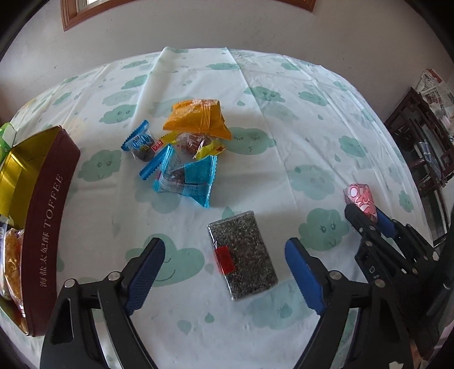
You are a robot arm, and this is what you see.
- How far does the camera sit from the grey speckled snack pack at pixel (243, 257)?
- 11.1 centimeters
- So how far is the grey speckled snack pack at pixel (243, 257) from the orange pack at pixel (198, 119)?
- 12.8 centimeters
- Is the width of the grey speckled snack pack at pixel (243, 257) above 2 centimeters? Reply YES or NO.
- YES
